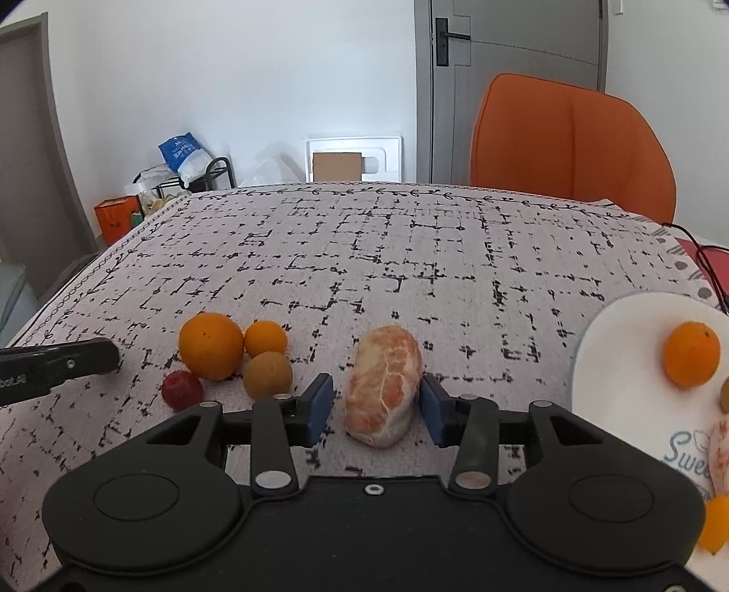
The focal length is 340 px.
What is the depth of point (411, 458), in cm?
14.0
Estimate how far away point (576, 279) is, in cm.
23.1
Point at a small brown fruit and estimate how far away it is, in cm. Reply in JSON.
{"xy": [267, 375], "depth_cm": 15.7}
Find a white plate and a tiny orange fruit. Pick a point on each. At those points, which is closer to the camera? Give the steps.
White plate: pixel (623, 393), depth ≈ 14.0 cm
Tiny orange fruit: pixel (264, 336), depth ≈ 17.7 cm
Depths: 14.0 < 17.7
Closer to the camera: white plate
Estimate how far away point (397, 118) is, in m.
1.398
